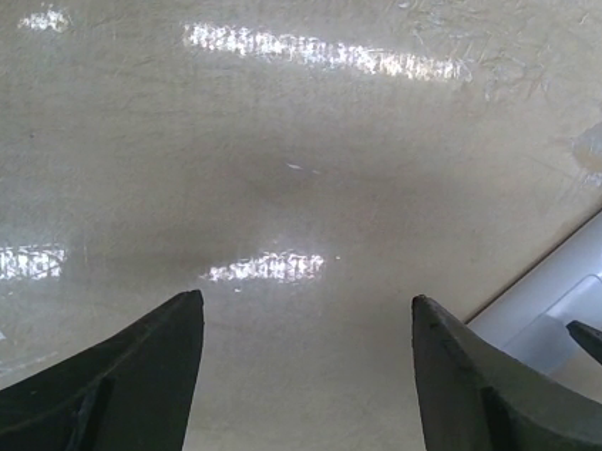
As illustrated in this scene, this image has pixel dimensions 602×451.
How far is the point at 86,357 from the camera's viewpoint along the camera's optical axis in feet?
0.330

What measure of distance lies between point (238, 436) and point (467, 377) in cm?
16.6

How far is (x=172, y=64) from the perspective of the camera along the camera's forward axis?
0.196 m

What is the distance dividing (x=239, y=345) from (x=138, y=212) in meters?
0.066

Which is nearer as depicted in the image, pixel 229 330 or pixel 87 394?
pixel 87 394

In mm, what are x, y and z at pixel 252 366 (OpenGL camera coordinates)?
(-19, -57, -229)

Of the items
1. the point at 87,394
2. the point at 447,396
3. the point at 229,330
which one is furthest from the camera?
the point at 229,330

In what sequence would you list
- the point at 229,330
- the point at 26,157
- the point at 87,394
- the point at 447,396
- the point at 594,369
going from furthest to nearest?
the point at 594,369, the point at 229,330, the point at 26,157, the point at 447,396, the point at 87,394

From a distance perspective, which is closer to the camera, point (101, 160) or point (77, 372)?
point (77, 372)

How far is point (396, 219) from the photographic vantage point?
0.232 metres

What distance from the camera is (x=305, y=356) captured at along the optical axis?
0.769 ft

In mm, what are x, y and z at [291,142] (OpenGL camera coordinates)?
(-4, 32, -213)

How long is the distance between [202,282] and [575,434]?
0.555 feet

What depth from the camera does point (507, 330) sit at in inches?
9.39

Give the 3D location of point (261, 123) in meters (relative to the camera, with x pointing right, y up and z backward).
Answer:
(-0.015, 0.038, -0.208)

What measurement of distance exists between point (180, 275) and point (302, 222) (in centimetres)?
5.1

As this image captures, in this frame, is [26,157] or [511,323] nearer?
[26,157]

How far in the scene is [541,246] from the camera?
0.256 m

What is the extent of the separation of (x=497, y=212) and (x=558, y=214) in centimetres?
3.4

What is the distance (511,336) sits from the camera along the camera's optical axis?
238mm

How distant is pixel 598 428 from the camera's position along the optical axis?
65 mm

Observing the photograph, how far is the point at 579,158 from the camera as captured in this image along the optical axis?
251 mm

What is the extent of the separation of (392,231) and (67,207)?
125 mm
